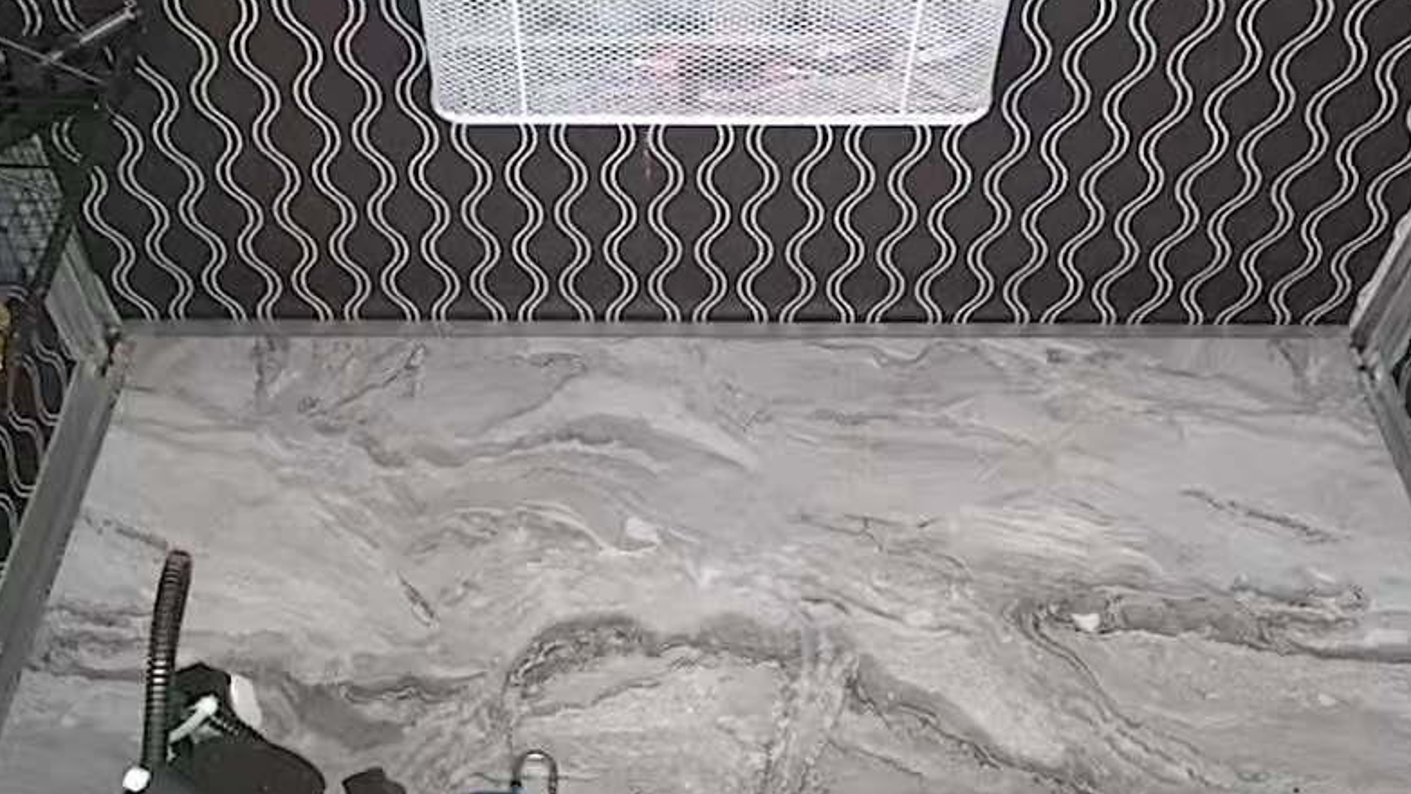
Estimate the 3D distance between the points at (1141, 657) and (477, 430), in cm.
56.7
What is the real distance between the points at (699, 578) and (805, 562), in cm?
8.8
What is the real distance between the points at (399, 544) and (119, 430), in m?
0.283
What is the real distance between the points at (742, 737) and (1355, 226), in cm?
70.9
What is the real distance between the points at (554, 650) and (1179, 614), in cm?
48.2
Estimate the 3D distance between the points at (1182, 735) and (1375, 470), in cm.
33.0
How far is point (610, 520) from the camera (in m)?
1.092
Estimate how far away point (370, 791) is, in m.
0.669
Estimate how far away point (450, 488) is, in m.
1.116
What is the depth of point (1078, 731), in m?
0.976
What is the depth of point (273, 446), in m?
1.140
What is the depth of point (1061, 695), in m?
0.993
